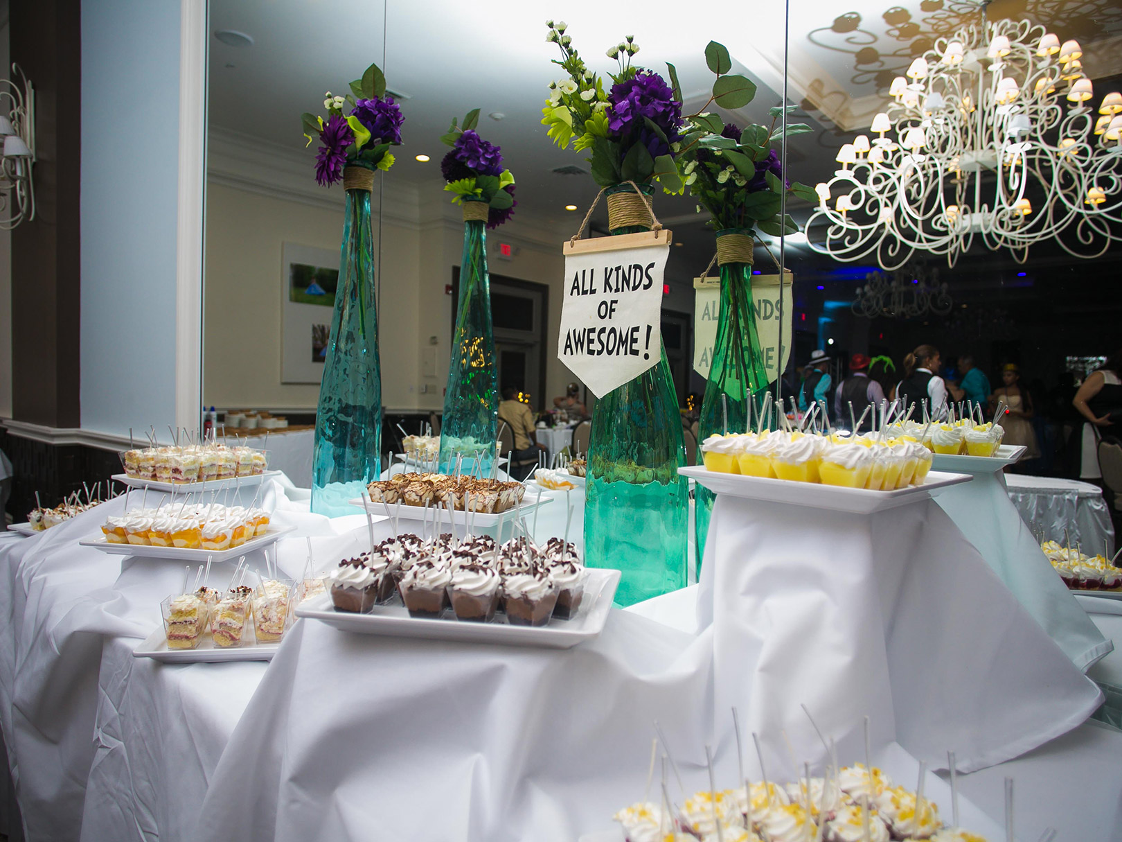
How much is the width of the hanging cloth banner at (613, 307)?
a: 5.8 cm
b: 11.6 cm
Answer: b
In the real world, how wide is the teal glass bottle vase at (638, 467)?
a: 11.5 cm
b: 16.2 cm
c: 8.1 cm
Answer: a
How distant is the teal glass bottle vase at (638, 467) from the white square serving platter at (478, 631)?
a: 16.4 cm
b: 61.6 cm
c: 31.7 cm
d: 119.4 cm
Answer: c
Actual length of the teal glass bottle vase at (638, 467), please.
a: 16.2 cm
b: 88.8 cm
c: 28.6 cm
d: 50.4 cm
Answer: d
